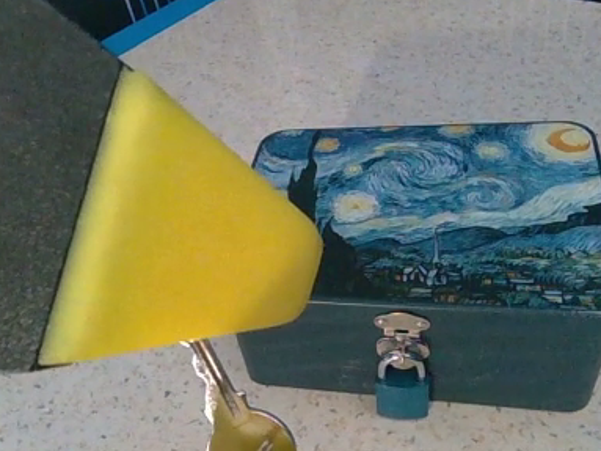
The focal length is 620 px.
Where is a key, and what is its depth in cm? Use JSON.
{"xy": [244, 432], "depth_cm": 9.6}
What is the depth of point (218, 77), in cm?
58.2
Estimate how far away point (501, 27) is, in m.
0.543
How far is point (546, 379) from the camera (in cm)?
26.8
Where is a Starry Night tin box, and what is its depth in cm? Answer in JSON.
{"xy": [474, 282], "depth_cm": 25.3}
